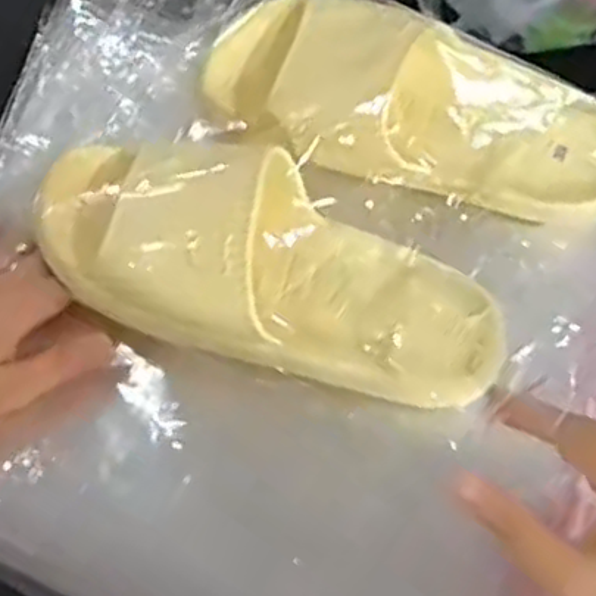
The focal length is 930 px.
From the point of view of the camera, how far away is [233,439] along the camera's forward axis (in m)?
0.474

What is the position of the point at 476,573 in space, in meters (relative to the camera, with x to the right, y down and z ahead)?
(0.084, 0.130, 0.447)

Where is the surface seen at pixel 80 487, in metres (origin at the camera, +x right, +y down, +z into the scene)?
(-0.112, 0.097, 0.470)

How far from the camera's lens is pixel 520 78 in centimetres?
53.1

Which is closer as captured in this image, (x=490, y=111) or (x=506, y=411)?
(x=506, y=411)

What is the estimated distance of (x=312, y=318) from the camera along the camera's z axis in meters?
0.481

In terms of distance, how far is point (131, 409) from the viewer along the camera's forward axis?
0.487m

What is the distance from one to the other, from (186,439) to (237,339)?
6.1cm

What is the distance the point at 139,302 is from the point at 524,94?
9.70 inches

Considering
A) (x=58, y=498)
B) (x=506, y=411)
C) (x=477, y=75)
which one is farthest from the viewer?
(x=477, y=75)

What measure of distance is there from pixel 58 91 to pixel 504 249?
0.276 m

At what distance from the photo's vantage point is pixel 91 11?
1.764ft

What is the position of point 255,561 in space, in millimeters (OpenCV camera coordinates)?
(-21, 129, 455)

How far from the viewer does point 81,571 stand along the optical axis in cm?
45.7

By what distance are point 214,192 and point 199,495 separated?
155 mm

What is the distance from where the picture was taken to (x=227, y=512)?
0.461 meters

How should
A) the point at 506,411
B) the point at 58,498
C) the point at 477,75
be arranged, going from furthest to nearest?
the point at 477,75 → the point at 58,498 → the point at 506,411

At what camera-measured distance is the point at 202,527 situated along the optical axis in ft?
1.508

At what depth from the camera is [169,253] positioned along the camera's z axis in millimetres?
467

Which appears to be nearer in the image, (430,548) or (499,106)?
(430,548)

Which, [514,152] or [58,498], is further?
[514,152]

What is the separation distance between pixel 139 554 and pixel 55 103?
0.859 ft

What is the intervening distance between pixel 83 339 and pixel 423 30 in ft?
0.821
